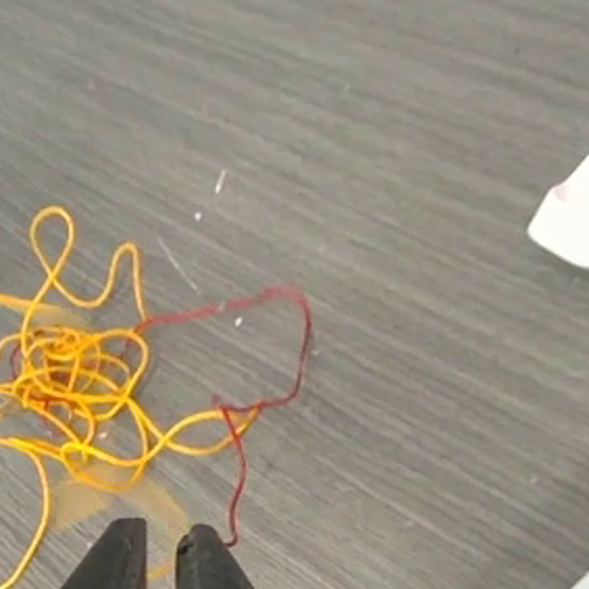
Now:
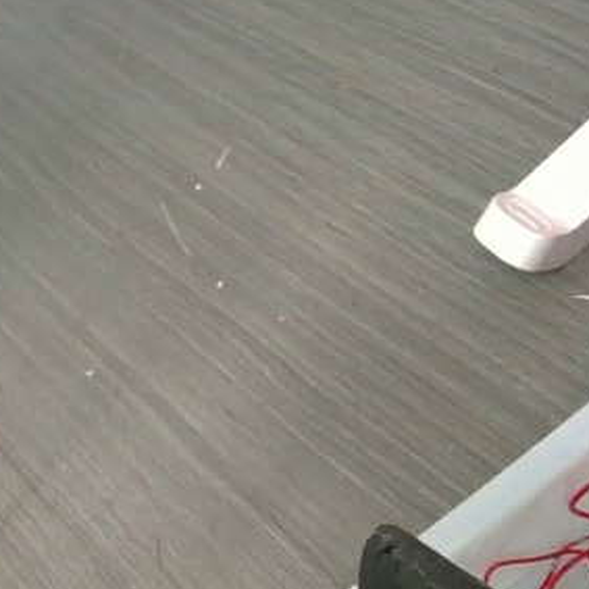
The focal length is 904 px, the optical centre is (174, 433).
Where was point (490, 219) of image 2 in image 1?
[545, 215]
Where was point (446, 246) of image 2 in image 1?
[491, 251]
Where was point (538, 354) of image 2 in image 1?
out of view
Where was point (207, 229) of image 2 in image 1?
[214, 262]
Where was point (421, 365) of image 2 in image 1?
[485, 387]
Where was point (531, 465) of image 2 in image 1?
out of view
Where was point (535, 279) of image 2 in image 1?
out of view
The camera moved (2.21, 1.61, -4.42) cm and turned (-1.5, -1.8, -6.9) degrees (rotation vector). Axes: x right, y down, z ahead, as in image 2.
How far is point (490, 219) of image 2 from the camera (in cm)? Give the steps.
In image 1: (545, 215)
Lens distortion: small
With the camera's turn undone = (545, 215) rotated by (1.5, 1.8, 6.9) degrees = (607, 236)
Disparity in x = 607 − 490 = 117 px
Pixels from centre = 607 − 174 = 433 px
Depth = (focal length × move right − pixels from centre × move ahead) / disparity = (904 × 2.21 − 433 × (-4.42)) / 117 = (1997.84 − (-1913.86)) / 117 = 3911.7 / 117 = 33.4 cm
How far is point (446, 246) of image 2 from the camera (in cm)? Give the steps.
In image 1: (491, 251)
Lens distortion: small
With the camera's turn undone = (491, 251) rotated by (1.5, 1.8, 6.9) degrees = (546, 266)
Disparity in x = 546 − 446 = 100 px
Pixels from centre = 546 − 174 = 372 px
Depth = (focal length × move right − pixels from centre × move ahead) / disparity = (904 × 2.21 − 372 × (-4.42)) / 100 = (1997.84 − (-1644.24)) / 100 = 3642.08 / 100 = 36.4 cm
